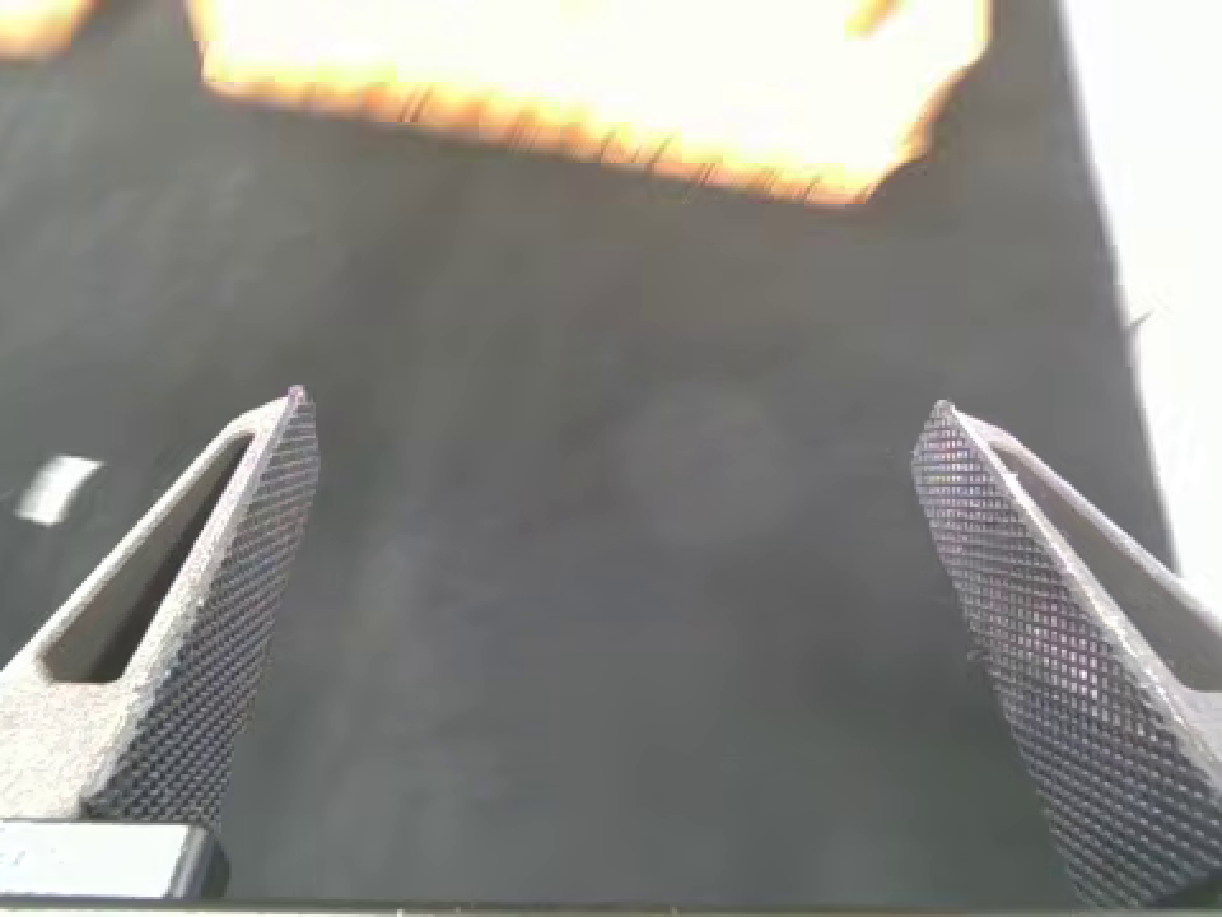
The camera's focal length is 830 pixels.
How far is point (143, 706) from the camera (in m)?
0.080
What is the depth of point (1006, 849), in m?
0.299
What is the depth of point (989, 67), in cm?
52.0
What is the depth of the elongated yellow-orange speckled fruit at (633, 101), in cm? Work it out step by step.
Actual span ≈ 35.2 cm
Opposite edges: (283, 101), (938, 101)
Span in the image = 938 − 283 = 655 px
Depth = focal length × actual span ÷ span in the image = 830 × 35.2 ÷ 655 = 44.6 cm
